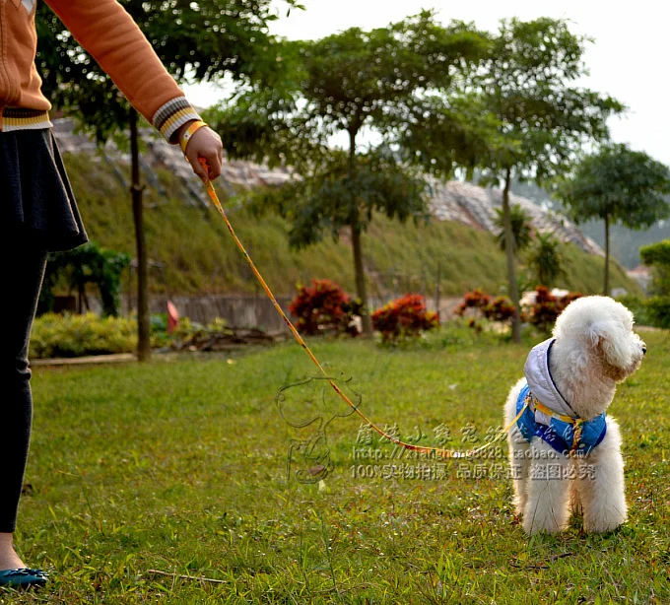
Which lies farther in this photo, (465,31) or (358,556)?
(465,31)

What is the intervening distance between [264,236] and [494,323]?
10241 mm

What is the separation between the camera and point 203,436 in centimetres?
483

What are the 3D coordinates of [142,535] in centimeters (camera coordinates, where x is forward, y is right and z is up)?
(264, -73, -88)

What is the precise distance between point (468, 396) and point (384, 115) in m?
8.55

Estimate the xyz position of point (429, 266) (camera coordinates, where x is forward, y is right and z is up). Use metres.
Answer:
(26.66, 3.60, 1.38)

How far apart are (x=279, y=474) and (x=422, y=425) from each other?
1215 millimetres

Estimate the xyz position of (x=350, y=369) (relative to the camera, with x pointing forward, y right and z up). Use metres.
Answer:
(7.52, 0.16, -0.73)

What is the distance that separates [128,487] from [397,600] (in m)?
2.31

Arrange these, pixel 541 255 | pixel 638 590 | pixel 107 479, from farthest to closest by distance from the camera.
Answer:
pixel 541 255 > pixel 107 479 > pixel 638 590

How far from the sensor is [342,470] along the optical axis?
350 centimetres

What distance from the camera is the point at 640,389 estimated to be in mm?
4875

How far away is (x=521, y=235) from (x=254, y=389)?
1303 cm

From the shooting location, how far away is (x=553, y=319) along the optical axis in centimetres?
1128

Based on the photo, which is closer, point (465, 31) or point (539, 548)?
point (539, 548)

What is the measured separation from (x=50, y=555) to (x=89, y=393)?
487cm

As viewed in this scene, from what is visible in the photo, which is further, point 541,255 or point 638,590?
point 541,255

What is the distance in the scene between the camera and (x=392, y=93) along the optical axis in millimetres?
12750

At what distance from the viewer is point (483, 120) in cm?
1215

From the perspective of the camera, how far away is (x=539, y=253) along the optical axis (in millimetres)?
19406

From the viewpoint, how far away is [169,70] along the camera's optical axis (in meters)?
7.45

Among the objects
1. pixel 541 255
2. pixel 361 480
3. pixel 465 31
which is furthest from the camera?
pixel 541 255

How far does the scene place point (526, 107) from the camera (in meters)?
12.9
